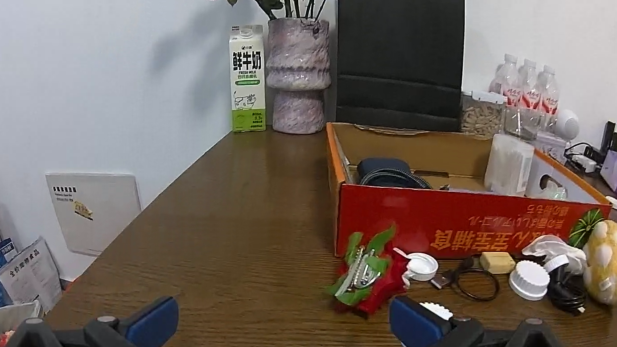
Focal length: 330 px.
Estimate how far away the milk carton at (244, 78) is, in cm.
68.8
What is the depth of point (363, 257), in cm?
23.8
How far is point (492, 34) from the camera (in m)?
0.59
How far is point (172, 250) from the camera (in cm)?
31.5
